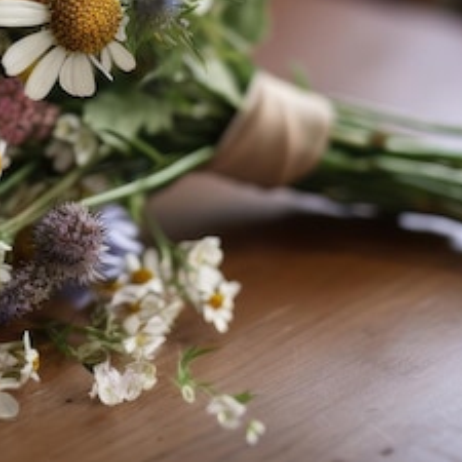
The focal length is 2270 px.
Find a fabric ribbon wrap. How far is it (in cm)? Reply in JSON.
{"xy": [274, 134], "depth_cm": 69.2}
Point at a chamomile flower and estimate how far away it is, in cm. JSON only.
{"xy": [66, 15], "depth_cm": 59.2}
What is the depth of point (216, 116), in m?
0.694
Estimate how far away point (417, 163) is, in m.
0.718
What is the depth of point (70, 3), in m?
0.592
